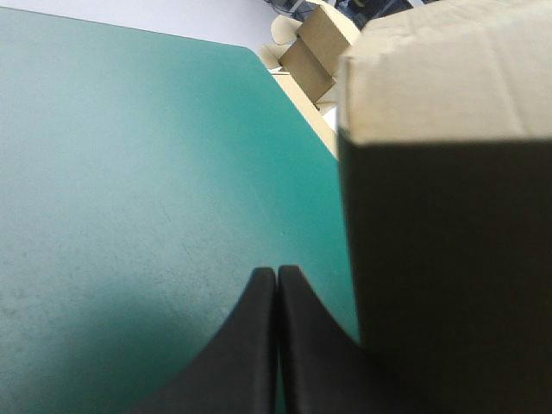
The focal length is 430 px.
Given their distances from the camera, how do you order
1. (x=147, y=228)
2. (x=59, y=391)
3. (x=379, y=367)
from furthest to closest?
(x=147, y=228) → (x=59, y=391) → (x=379, y=367)

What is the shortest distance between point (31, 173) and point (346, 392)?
1.312 feet

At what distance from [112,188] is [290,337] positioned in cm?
39.3

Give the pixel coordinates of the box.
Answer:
[440, 86]

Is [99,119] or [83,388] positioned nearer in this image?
[83,388]

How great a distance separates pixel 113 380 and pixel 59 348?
0.152 feet

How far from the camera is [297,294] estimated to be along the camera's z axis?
97 millimetres

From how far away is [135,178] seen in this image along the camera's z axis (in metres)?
0.465

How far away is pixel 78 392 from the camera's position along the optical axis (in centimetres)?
30.3

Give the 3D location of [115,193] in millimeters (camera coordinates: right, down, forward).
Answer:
(-160, 8, 437)

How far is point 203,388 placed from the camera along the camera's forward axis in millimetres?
65

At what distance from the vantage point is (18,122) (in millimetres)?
413

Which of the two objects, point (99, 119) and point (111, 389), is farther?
point (99, 119)

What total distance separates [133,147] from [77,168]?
7.9 cm

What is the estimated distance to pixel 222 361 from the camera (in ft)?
0.240

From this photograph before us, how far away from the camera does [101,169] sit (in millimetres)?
444

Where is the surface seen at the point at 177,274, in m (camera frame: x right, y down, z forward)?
(-0.093, 0.087, 0.417)

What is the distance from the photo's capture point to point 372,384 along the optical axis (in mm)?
65
